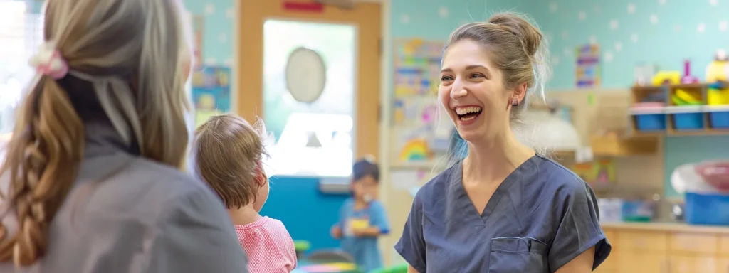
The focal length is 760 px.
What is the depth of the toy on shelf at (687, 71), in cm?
503.5
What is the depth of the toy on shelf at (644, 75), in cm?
541.8
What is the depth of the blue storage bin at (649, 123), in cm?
514.5
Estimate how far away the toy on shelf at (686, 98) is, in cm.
500.8
